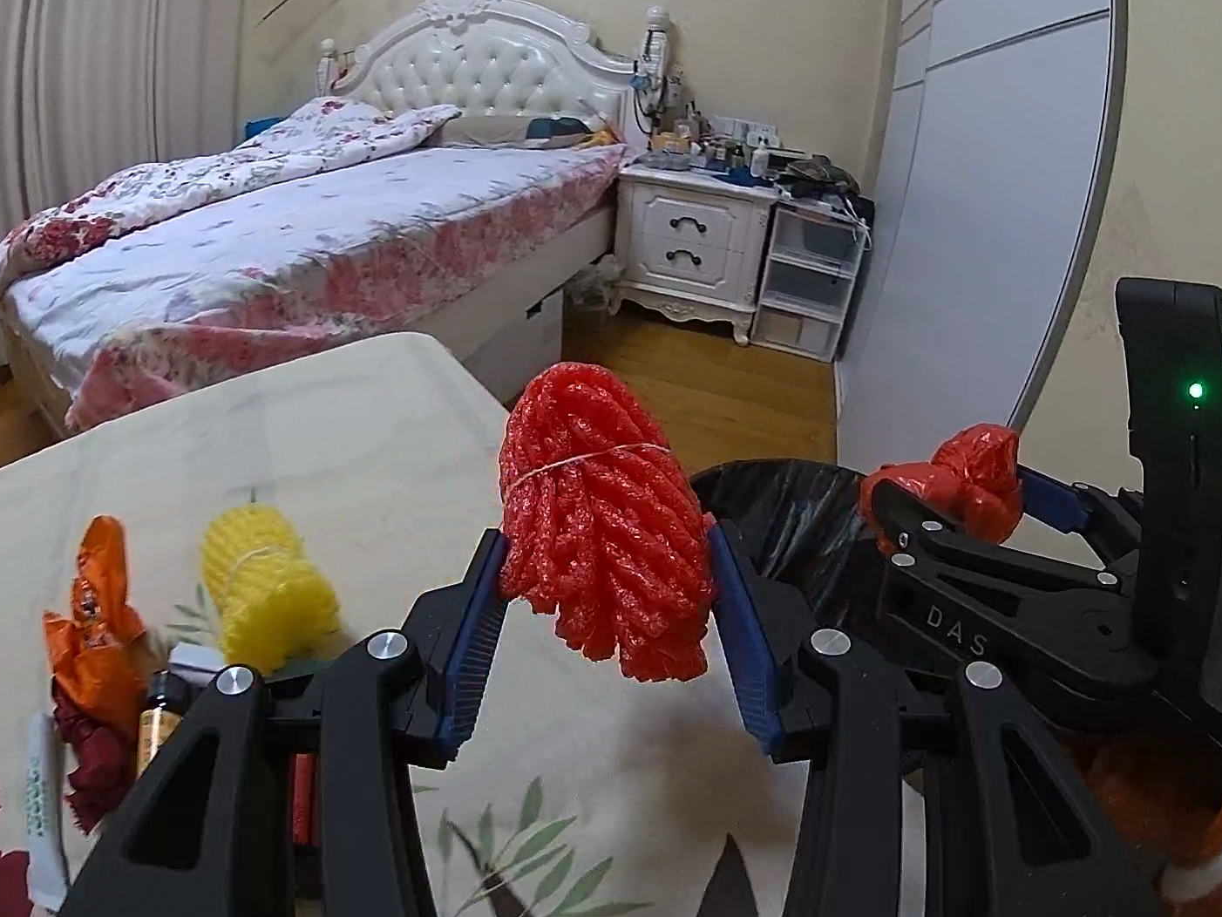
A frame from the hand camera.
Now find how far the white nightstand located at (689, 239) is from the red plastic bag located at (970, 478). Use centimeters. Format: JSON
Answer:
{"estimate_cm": 169.4}
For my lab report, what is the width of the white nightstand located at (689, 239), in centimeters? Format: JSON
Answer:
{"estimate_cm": 51.2}
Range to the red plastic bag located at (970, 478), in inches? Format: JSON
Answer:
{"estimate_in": 7.0}
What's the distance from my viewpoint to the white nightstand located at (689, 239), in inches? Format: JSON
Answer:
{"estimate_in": 69.0}
